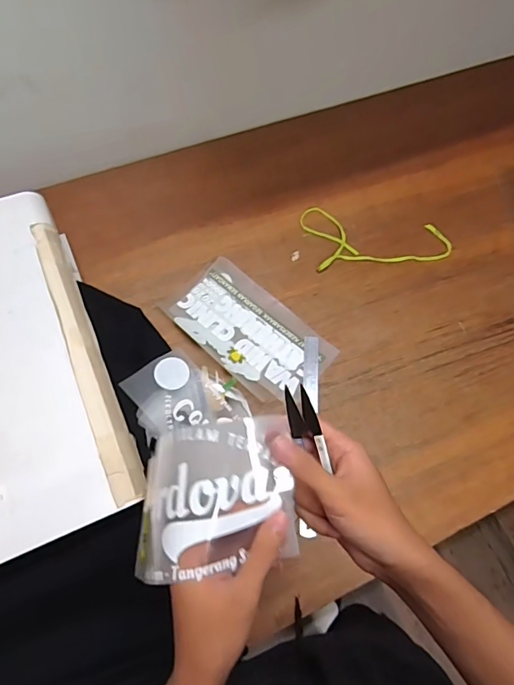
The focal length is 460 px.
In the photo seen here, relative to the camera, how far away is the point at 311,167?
100.5 centimetres

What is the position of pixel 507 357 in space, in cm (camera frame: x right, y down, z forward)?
(45.2, 2.7, 83.2)

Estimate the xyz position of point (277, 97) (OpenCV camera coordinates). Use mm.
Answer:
(49, -576, 1082)

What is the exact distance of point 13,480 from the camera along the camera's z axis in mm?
549

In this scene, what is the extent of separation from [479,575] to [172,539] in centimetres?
142.7

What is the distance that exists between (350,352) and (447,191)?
45.6 cm

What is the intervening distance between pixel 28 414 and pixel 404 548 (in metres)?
0.463

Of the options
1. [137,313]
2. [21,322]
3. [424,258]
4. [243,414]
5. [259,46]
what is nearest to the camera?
[21,322]

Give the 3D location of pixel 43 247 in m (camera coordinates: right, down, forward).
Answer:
(-0.313, -0.140, 0.676)

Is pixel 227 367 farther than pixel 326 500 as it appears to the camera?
Yes

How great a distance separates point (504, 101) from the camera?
3.696ft

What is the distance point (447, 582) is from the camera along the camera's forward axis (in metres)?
0.332

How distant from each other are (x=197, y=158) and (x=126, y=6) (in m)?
0.320

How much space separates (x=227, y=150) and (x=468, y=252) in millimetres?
579

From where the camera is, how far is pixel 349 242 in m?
0.912

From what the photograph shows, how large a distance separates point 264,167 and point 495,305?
554 mm

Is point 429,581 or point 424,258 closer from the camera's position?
point 429,581

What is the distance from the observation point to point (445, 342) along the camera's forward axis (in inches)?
33.56

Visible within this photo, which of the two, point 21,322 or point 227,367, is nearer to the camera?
point 21,322

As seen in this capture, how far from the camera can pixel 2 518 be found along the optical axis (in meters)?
0.531

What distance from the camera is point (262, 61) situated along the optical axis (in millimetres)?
1035

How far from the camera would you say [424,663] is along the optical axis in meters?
0.423

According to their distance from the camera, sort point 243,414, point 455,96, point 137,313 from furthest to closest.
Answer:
point 455,96 → point 137,313 → point 243,414
